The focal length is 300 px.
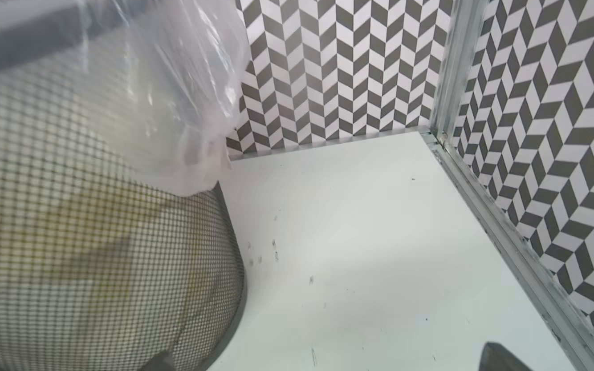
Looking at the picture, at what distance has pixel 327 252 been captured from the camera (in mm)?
375

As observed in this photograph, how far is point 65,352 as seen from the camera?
176mm

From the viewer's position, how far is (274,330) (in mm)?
308

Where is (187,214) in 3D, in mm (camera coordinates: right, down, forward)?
(-72, 19, 200)

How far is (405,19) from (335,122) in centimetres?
17.1

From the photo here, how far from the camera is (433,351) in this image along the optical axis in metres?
0.282

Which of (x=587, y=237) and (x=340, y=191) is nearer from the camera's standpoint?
(x=587, y=237)

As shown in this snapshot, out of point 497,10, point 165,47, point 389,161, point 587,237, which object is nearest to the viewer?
point 165,47

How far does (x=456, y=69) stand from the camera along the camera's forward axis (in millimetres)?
440

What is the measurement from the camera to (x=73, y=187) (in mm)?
136

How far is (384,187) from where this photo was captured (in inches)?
17.91

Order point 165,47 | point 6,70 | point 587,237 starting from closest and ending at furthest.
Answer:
point 6,70 → point 165,47 → point 587,237

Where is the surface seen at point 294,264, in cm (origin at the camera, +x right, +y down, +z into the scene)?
(-0.1, 9.1, 36.5)

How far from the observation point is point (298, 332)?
305 mm

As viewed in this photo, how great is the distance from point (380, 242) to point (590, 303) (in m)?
0.220

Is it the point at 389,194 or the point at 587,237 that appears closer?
the point at 587,237

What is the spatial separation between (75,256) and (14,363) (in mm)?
77

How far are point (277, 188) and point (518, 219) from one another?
33.5 cm

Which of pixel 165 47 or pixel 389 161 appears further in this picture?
pixel 389 161

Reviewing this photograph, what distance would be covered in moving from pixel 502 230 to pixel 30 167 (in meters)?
0.479

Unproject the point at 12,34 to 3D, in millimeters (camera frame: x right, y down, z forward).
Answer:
(-92, -45, 101)

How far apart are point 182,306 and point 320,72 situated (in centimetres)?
35.3

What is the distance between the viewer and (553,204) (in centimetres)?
32.6
